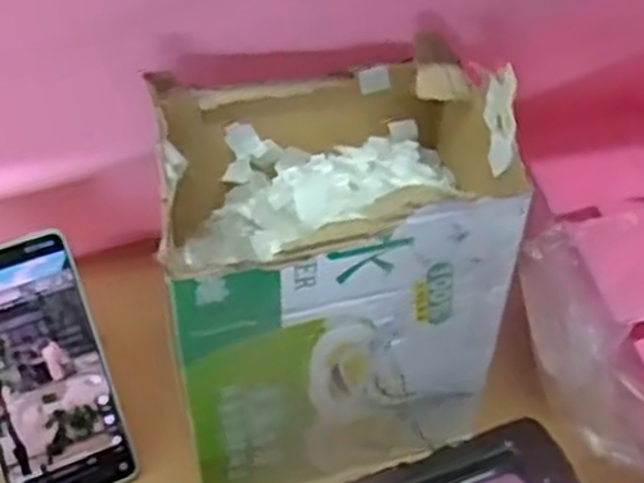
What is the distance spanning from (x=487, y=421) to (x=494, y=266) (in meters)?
0.167

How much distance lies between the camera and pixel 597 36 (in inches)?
29.83

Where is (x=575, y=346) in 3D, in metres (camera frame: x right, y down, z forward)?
(0.166, 0.069, 0.598)

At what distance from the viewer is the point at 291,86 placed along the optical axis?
544 mm

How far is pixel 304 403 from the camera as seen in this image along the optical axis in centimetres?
52.9

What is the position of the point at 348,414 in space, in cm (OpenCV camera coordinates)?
(1.6, 10.4, 55.4)

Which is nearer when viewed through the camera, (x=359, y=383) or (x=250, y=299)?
(x=250, y=299)

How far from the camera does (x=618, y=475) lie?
584 millimetres

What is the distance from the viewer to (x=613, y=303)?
1.924 ft

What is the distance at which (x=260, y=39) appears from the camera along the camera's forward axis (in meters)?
0.829

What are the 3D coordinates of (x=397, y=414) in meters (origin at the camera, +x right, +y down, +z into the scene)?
(0.048, 0.109, 0.575)

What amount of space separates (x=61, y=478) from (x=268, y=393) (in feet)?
0.500

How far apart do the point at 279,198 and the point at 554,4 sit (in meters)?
0.344

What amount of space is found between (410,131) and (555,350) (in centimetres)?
17.4

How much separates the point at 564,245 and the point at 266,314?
24.1 centimetres

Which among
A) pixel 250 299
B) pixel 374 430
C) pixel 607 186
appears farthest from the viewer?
pixel 607 186

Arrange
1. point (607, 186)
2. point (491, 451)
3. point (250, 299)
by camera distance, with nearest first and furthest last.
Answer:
point (250, 299)
point (491, 451)
point (607, 186)

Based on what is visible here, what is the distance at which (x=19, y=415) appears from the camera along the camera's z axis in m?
0.553

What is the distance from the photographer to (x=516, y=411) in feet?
2.019

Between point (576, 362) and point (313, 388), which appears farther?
point (576, 362)

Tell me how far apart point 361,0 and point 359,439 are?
420mm

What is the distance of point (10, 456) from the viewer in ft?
1.821
